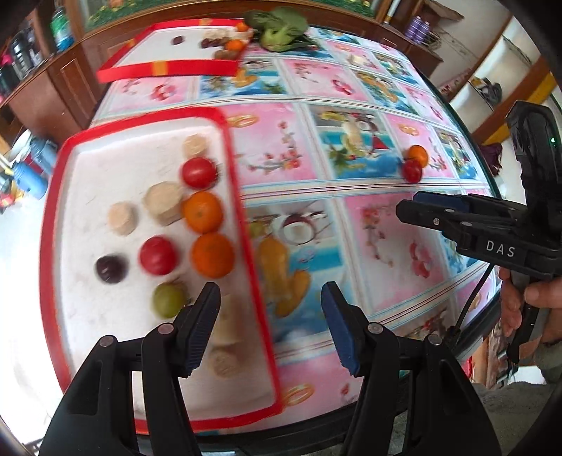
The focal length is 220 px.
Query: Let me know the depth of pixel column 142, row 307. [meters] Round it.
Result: Roughly 0.15 m.
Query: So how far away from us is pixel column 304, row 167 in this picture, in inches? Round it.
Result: About 9 in from the camera.
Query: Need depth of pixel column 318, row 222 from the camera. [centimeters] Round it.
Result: It's 21 cm away.
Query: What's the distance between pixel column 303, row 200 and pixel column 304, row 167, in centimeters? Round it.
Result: Roughly 4 cm.
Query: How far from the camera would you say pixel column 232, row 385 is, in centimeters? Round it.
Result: Estimated at 14 cm.
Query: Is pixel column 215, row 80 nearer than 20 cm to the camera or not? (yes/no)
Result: no
